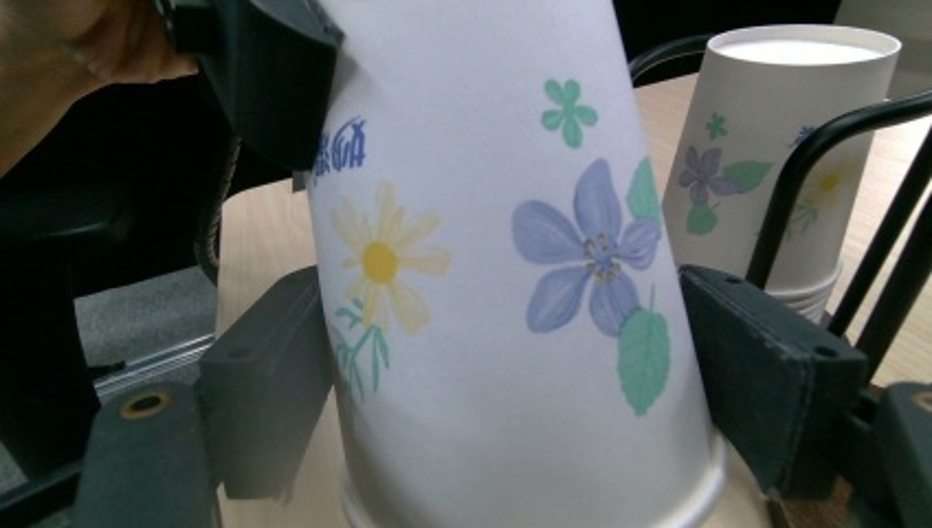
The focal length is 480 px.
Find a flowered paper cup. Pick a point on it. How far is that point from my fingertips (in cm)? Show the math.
Where the fingertips would meet: pixel (502, 291), depth ≈ 11.2 cm
Flowered paper cup: pixel (522, 401), depth ≈ 6.2 cm
Ahead = object depth - fingertip depth = 6.2 - 11.2 = -5.0 cm
Right of the fingertips ≈ -0.1 cm
Down from the fingertips ≈ 1.1 cm
Straight-line distance = √(ahead² + right² + down²) = √((-5.0)² + (-0.1)² + 1.1²) = 5.1 cm
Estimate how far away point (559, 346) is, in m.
0.063
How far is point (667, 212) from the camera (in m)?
0.190
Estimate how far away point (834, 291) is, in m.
0.247
